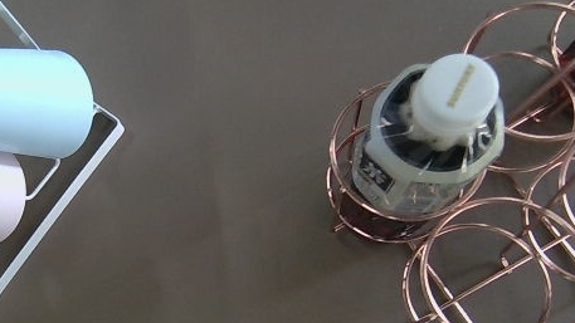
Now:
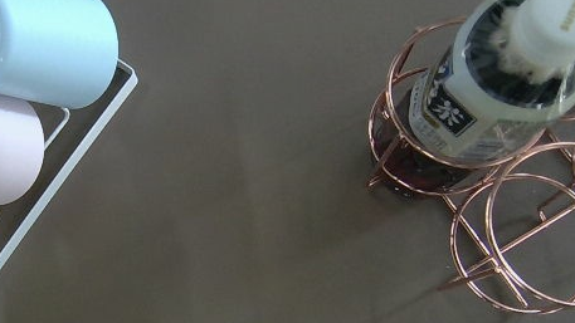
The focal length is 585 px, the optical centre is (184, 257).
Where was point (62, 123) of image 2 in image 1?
[52, 169]
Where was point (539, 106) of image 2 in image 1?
[447, 169]
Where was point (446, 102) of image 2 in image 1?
[370, 163]
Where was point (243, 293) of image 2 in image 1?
out of view
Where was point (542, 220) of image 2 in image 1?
[504, 267]
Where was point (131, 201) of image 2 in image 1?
[114, 241]
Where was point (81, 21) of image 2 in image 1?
[56, 83]
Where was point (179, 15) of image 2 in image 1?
[164, 68]
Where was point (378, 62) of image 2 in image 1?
[348, 112]
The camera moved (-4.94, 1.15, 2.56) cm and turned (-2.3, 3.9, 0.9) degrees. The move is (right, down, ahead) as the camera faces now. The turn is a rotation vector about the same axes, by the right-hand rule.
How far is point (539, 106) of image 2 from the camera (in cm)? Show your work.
Same point in image 1: (447, 169)
Lens distortion: small
Without the rotation = (447, 169) rotated by (2.3, -3.9, -0.9) degrees = (401, 144)
Disparity in x = 401 - 539 = -138 px
Pixels from centre = 401 - 184 = 217 px
Depth = (focal length · move right - pixels from centre · move ahead) / disparity = (585 · (-4.94) - 217 · 2.56) / (-138) = (-2889.9 - 555.52) / (-138) = -3445.42 / (-138) = 25.0 cm
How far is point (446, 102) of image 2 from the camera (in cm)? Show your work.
Same point in image 1: (370, 163)
Lens distortion: small
Without the rotation = (370, 163) rotated by (2.3, -3.9, -0.9) degrees = (327, 138)
Disparity in x = 327 - 446 = -119 px
Pixels from centre = 327 - 184 = 143 px
Depth = (focal length · move right - pixels from centre · move ahead) / disparity = (585 · (-4.94) - 143 · 2.56) / (-119) = (-2889.9 - 366.08) / (-119) = -3255.98 / (-119) = 27.4 cm
